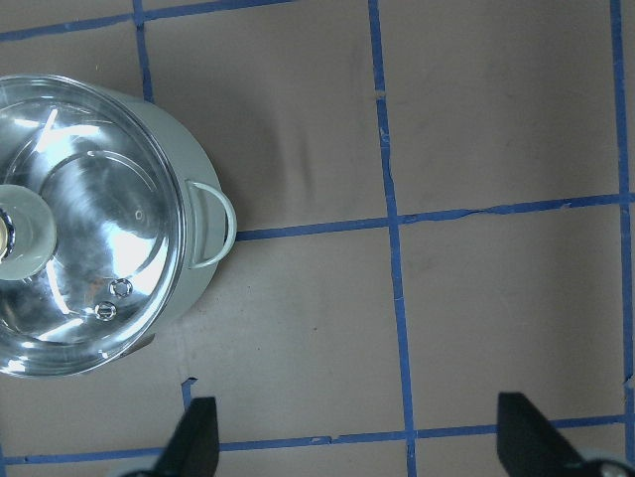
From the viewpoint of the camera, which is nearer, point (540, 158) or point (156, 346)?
point (540, 158)

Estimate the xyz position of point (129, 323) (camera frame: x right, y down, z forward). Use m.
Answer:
(-0.157, 0.070, 0.382)

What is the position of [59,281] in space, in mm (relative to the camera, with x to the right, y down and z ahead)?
(-261, 43, 461)

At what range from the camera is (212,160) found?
1.600ft

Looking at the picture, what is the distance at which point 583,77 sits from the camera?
18.01 inches

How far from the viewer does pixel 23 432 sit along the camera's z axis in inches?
21.09

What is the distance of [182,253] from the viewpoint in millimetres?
365

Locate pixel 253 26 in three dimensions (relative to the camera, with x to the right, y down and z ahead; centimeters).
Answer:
(-6.7, -21.6, 47.0)

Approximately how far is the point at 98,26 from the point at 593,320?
1.977ft

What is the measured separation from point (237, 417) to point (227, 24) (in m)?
0.423

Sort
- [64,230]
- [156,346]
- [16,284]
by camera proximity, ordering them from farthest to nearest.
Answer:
[156,346]
[64,230]
[16,284]

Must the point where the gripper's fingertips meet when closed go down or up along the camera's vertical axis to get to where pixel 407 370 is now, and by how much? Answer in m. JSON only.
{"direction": "down", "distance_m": 0.085}

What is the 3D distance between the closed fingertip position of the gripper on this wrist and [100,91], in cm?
31.6

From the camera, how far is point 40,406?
0.531 m

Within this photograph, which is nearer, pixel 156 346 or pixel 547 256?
pixel 547 256

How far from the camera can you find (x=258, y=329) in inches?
19.93

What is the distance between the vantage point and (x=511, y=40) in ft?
1.501

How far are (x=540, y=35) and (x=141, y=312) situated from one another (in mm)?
455

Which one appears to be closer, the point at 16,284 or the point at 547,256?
the point at 16,284

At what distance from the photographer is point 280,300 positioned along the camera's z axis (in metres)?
0.501

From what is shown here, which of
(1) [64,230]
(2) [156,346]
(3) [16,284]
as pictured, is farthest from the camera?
(2) [156,346]

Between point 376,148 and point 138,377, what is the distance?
14.36 inches

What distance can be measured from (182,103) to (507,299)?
39.9 cm

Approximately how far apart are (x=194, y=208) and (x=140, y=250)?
0.121m

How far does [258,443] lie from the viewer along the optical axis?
0.521 metres

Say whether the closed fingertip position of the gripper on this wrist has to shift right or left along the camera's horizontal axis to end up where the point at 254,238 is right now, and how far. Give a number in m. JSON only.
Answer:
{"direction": "left", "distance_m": 0.082}

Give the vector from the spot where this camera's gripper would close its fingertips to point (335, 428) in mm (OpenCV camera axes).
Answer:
(6, 154, 354)
